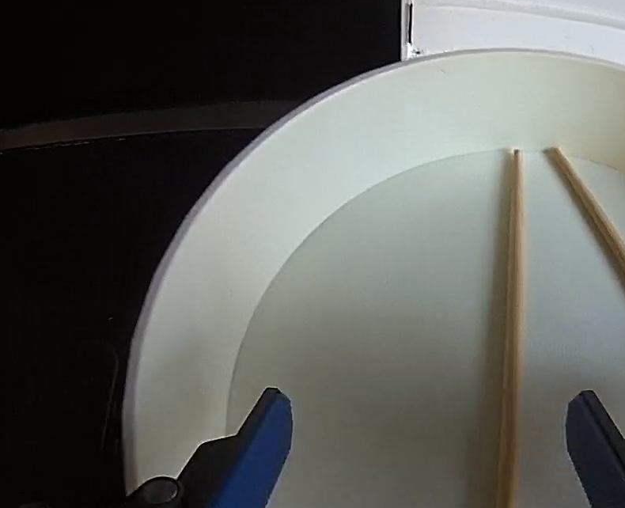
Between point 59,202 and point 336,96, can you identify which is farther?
point 59,202

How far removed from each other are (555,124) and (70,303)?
270mm

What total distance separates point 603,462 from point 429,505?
0.087 meters

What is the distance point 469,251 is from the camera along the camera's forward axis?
19.9cm

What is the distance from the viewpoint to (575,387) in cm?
16.0

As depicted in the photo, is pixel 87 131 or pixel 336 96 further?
pixel 87 131

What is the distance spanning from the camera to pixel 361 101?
0.619ft

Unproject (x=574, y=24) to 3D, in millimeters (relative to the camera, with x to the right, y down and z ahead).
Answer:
(169, -161, 269)

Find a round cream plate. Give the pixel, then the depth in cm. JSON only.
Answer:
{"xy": [192, 297], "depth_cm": 16.1}

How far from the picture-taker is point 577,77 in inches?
7.25

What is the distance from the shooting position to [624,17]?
260 mm

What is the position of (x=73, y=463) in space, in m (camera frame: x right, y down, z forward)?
(-0.120, 0.095, 0.198)

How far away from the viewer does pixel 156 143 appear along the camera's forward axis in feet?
1.003

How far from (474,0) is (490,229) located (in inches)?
7.23

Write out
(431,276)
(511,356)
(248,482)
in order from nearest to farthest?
(248,482) → (511,356) → (431,276)

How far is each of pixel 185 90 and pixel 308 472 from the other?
23.6 centimetres

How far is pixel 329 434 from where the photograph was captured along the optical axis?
16.9 cm

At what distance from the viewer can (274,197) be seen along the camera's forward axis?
0.619 ft
